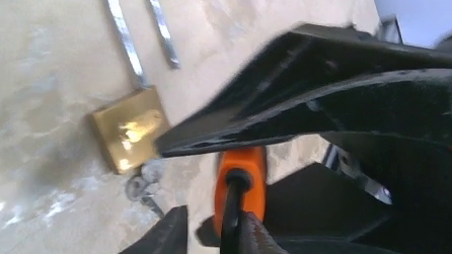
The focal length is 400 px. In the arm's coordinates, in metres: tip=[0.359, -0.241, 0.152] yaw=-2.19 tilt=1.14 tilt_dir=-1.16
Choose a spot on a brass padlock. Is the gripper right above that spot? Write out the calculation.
Brass padlock: pixel (129, 125)
Going straight down, the gripper lands at: (44, 196)
Offset right in the image ~ 0.049 m
Offset up in the image ~ 0.046 m
Image right, in the arm's axes = (cos(yaw), sin(yaw)) = (cos(-2.19), sin(-2.19)) = (-0.580, -0.814)
Image up, in the arm's axes = (-sin(yaw), cos(yaw)) = (0.814, -0.580)
Move = offset right * image right + offset up * image up = 0.049 * (-0.580, -0.814) + 0.046 * (0.814, -0.580) = (0.009, -0.067) m
New position = tip + move = (0.359, -0.241) + (0.009, -0.067) = (0.368, -0.308) m
Distance to move = sqrt(0.009**2 + (-0.067)**2) = 0.068 m
Lined up (within 0.02 m)? 0.068 >= 0.02, so no
